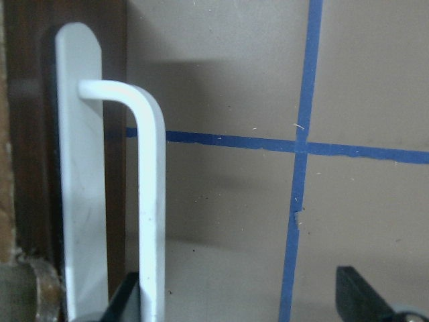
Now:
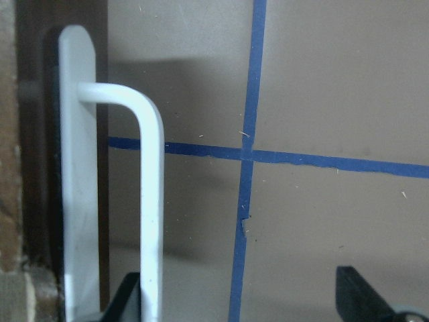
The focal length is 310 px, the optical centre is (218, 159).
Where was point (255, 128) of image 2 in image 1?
[309, 120]
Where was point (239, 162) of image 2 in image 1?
[293, 154]
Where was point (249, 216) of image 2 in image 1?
[302, 208]
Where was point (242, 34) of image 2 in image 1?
[297, 25]
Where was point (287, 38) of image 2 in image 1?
[345, 28]
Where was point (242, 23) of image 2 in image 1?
[298, 14]
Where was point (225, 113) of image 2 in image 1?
[279, 105]
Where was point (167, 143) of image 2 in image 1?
[219, 136]
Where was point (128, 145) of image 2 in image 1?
[180, 139]
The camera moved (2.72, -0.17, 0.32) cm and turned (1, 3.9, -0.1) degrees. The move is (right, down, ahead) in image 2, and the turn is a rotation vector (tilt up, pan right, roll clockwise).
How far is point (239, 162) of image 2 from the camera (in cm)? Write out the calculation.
Match in image 1: (293, 154)
Lens distortion: small
Corrected for the turn = (293, 154) rotated by (-1, -3.9, 0.1) degrees = (271, 160)
Parallax in x = 271 - 239 = 32 px
Pixels from centre = 271 - 218 = 53 px
Depth = (focal length * move right - pixels from centre * move ahead) / parallax = (310 * 2.72 - 53 * 0.32) / 32 = (843.2 - 16.96) / 32 = 826.24 / 32 = 25.8 cm
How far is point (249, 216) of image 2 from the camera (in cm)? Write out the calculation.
Match in image 1: (302, 208)
Lens distortion: small
Corrected for the turn = (302, 208) rotated by (-1, -3.9, 0.1) degrees = (280, 213)
Parallax in x = 280 - 249 = 31 px
Pixels from centre = 280 - 218 = 62 px
Depth = (focal length * move right - pixels from centre * move ahead) / parallax = (310 * 2.72 - 62 * 0.32) / 31 = (843.2 - 19.84) / 31 = 823.36 / 31 = 26.6 cm
